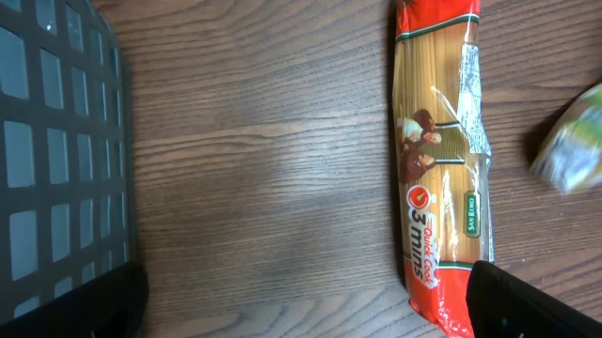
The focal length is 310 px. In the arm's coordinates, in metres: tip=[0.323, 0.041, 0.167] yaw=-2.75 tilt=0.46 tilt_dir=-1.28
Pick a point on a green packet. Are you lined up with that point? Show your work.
Green packet: pixel (567, 164)
Going straight down, the gripper lands at: (290, 209)
Offset right in the picture ≈ 0.218 m
Offset up in the picture ≈ 0.041 m
Picture right, in the arm's axes = (cos(yaw), sin(yaw)) = (cos(-2.75), sin(-2.75)) = (-0.924, -0.382)
Picture up, in the arm's axes = (-sin(yaw), cos(yaw)) = (0.382, -0.924)
Move = offset right × picture right + offset up × picture up = 0.218 × (-0.924, -0.382) + 0.041 × (0.382, -0.924) = (-0.186, -0.121) m
Target = tip + move = (0.323, 0.041) + (-0.186, -0.121) = (0.137, -0.080) m
Length of the move = √((-0.186)² + (-0.121)²) = 0.222 m
Lined up (within 0.02 m)? 0.222 ≥ 0.02, so no
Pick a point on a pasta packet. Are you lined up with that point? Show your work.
Pasta packet: pixel (444, 149)
Going straight down, the gripper lands at: (290, 209)
Offset right in the picture ≈ 0.111 m
Offset up in the picture ≈ 0.051 m
Picture right, in the arm's axes = (cos(yaw), sin(yaw)) = (cos(-2.75), sin(-2.75)) = (-0.924, -0.382)
Picture up, in the arm's axes = (-sin(yaw), cos(yaw)) = (0.382, -0.924)
Move = offset right × picture right + offset up × picture up = 0.111 × (-0.924, -0.382) + 0.051 × (0.382, -0.924) = (-0.083, -0.090) m
Target = tip + move = (0.323, 0.041) + (-0.083, -0.090) = (0.240, -0.049) m
Length of the move = √((-0.083)² + (-0.090)²) = 0.122 m
Lined up (within 0.02 m)? 0.122 ≥ 0.02, so no
